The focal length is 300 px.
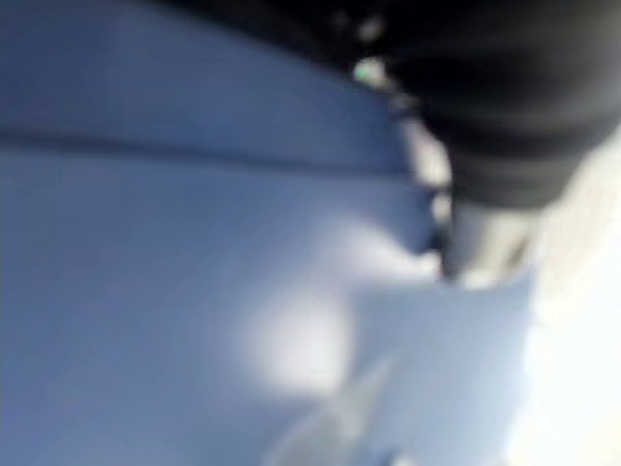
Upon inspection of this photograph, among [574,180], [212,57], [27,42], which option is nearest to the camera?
[27,42]

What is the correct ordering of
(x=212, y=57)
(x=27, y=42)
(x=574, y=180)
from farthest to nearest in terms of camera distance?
(x=574, y=180), (x=212, y=57), (x=27, y=42)

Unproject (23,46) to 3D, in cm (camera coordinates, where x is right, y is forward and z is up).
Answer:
(-6.5, 6.6, 4.6)

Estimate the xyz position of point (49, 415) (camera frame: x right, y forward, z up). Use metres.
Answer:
(-0.082, 0.092, -0.050)

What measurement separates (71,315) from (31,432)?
0.04 meters

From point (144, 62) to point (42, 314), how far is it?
0.07 meters

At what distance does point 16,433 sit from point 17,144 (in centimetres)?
8.3

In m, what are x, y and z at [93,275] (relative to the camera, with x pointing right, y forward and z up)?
(-0.065, 0.089, -0.007)

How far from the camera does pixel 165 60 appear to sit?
0.09 metres

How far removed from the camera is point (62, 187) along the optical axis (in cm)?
7.9

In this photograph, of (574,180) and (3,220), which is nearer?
(3,220)

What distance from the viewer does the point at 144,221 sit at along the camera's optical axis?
93 millimetres

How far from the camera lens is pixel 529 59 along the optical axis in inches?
3.53

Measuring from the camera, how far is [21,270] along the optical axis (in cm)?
7.8

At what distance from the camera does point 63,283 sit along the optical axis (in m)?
0.09

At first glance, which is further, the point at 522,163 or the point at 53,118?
the point at 522,163

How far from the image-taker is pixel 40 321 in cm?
8.4

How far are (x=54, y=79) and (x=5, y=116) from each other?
0.01 metres

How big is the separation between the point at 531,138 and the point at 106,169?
5.52 inches

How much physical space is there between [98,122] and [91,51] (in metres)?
0.02

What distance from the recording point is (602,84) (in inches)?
3.61

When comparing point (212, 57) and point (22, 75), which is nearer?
point (22, 75)

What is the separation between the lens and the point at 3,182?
2.75 inches
